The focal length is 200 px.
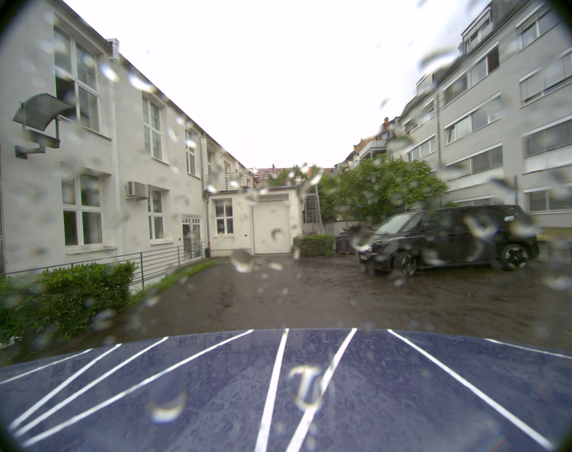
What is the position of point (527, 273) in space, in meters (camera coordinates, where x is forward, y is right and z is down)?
(5.72, 6.84, 1.28)

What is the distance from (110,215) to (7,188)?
230 centimetres

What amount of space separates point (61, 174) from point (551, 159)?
20.2 metres

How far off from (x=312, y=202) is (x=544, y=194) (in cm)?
1395

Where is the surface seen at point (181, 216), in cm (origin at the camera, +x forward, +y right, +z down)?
(1020, -534, -57)

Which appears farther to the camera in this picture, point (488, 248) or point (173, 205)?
point (173, 205)

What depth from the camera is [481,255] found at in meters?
5.40

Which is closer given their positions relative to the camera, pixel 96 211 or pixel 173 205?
pixel 96 211

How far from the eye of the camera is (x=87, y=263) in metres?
5.79

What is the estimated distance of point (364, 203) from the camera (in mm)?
16904

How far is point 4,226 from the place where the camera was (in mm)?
4259

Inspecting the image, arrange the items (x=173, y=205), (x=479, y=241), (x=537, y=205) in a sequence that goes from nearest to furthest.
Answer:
(x=479, y=241) → (x=173, y=205) → (x=537, y=205)

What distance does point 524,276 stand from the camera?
5.40 metres

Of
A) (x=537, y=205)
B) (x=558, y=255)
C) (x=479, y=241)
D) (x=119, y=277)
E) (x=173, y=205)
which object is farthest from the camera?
(x=537, y=205)

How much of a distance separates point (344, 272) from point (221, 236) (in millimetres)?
8452

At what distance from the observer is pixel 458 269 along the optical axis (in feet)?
17.4

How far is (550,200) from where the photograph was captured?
12.0 m

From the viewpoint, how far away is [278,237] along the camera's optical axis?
41.6 ft

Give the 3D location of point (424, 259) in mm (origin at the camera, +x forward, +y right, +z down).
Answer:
(5415, 3695, 846)

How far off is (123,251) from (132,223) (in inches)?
41.8

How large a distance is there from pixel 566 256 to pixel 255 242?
12.2 metres

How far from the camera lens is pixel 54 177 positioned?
16.7 ft

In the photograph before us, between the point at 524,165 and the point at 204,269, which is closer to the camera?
the point at 204,269
